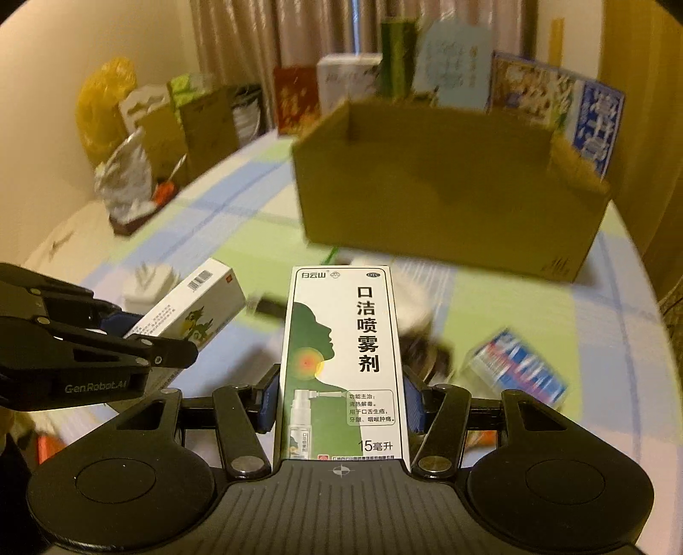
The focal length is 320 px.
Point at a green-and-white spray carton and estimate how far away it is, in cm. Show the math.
Location: (342, 342)
Endpoints: (281, 362), (400, 364)
Apparent size = sqrt((400 - 281)**2 + (364 - 362)**2) = 119 px
Real size ~ 4.9 cm
Depth = focal length * real size / apparent size = 320 * 4.9 / 119 = 13.2 cm
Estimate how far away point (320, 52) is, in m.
1.269
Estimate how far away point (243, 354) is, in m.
0.278
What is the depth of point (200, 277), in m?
0.205
